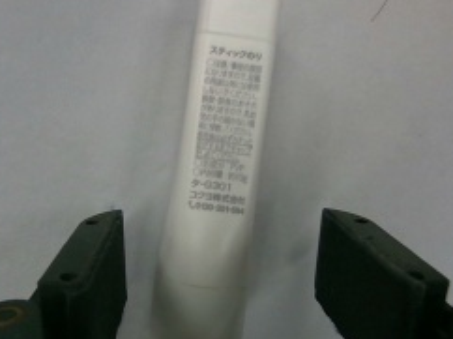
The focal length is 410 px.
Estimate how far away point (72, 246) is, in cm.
7.8
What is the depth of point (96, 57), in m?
0.111
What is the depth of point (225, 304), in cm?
9.6
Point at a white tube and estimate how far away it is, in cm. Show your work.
Location: (199, 289)
Opposite edges: (176, 173), (256, 181)
Apparent span = sqrt((256 - 176)^2 + (181 - 173)^2) = 80 px
True span ≈ 1.9 cm
Depth = focal length * true span / apparent span = 410 * 1.9 / 80 = 9.7 cm
